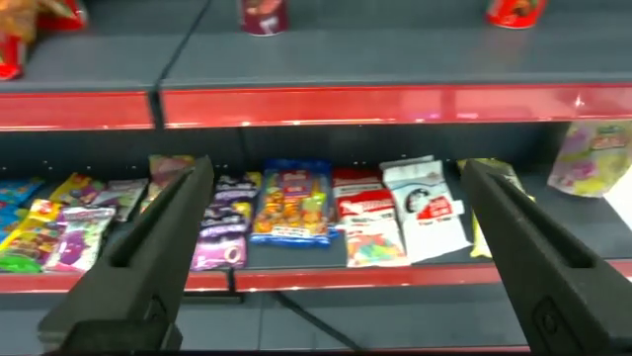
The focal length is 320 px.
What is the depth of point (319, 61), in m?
0.370
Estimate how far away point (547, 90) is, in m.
0.342
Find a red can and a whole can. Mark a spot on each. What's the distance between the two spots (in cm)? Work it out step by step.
Red can: pixel (512, 14), depth ~ 42.7 cm
Whole can: pixel (258, 28), depth ~ 42.2 cm
Difference across the image ~ 33.7 cm
Depth difference = 42.7 - 42.2 = 0.5 cm
Straight-line distance = sqrt(difference across the image**2 + depth difference**2) = sqrt(33.7**2 + 0.5**2) = 33.7 cm
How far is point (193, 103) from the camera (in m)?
0.341
